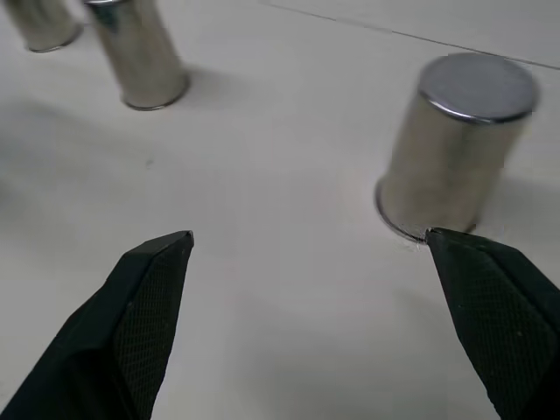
Question: Give the 3D distance separating the surface at (507, 271) and the surface at (157, 367).
Answer: ~75mm

Question: Give me the depth of the surface at (484, 322).
Answer: ~74mm

Question: Depth reading at the surface at (500, 119)?
Answer: ~134mm

Question: What's the depth of the surface at (507, 271) in this frame?
Answer: ~70mm

